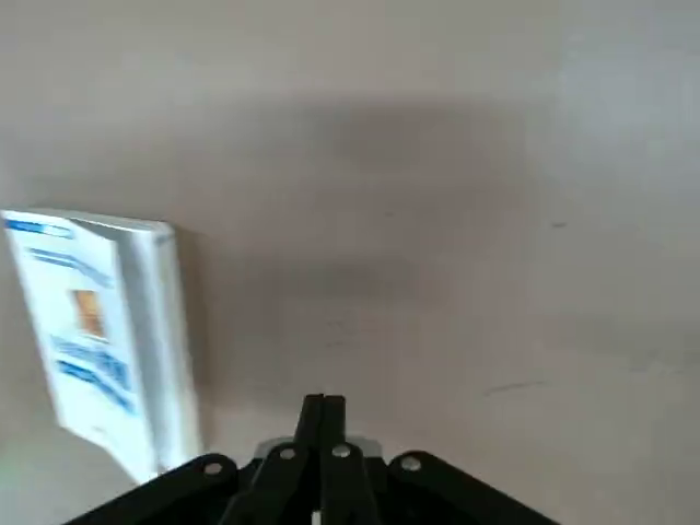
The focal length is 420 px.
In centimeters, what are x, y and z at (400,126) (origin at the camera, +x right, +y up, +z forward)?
(3.0, 8.4, 25.8)

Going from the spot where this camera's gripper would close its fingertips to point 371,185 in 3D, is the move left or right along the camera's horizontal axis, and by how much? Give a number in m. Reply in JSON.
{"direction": "right", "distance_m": 0.021}

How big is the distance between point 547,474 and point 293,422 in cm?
19.9

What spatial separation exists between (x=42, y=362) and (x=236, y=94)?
0.376m

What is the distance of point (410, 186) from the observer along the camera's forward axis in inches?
10.51

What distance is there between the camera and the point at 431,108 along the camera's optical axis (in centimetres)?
24.9

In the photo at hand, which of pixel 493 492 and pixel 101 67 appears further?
pixel 101 67

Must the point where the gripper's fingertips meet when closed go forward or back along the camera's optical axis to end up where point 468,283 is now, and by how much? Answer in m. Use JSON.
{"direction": "forward", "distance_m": 0.118}

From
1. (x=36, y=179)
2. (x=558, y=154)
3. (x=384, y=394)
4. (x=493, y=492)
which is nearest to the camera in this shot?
(x=493, y=492)

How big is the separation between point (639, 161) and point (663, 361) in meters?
0.119

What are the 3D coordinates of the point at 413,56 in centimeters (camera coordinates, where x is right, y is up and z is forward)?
(3.6, 12.0, 24.3)

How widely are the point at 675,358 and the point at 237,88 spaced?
1.052 feet

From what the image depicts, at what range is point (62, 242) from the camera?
0.343 metres

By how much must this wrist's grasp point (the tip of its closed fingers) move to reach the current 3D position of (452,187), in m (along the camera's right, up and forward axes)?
(0.070, 0.102, 0.103)

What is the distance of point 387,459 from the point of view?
0.340 metres

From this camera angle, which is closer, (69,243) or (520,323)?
(520,323)

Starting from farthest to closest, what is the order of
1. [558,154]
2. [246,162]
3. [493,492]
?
1. [246,162]
2. [558,154]
3. [493,492]

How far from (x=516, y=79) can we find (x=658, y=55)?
0.065 meters

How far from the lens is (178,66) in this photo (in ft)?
0.967

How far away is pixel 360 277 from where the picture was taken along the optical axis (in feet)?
0.977

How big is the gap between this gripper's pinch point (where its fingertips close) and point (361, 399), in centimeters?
18.3

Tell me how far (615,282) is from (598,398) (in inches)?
3.10

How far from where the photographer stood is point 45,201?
1.239ft

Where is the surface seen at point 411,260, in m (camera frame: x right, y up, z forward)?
(0.040, 0.002, 0.282)

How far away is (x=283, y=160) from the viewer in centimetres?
29.0

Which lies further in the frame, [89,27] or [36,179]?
[36,179]

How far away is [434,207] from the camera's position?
0.872ft
